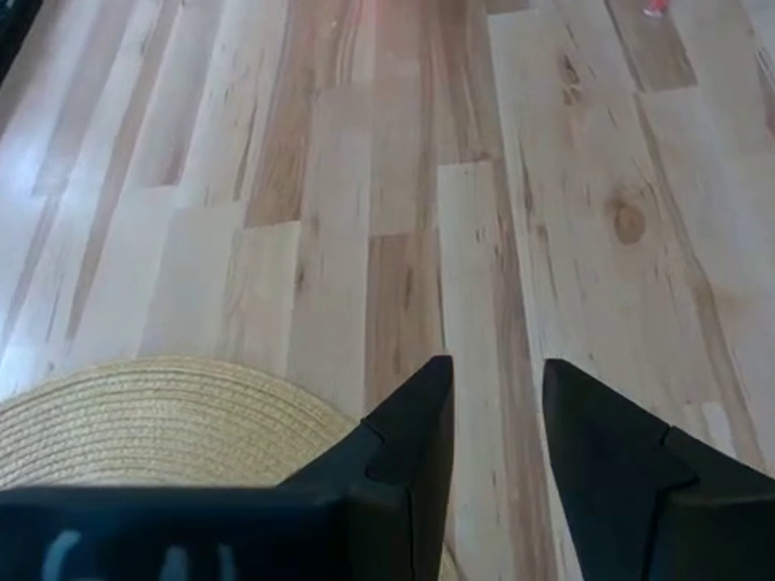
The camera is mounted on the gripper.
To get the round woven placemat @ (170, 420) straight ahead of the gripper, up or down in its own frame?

down

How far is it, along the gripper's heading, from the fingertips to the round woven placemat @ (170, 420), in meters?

0.141 meters

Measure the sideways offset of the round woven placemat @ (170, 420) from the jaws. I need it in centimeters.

16.5 centimeters left

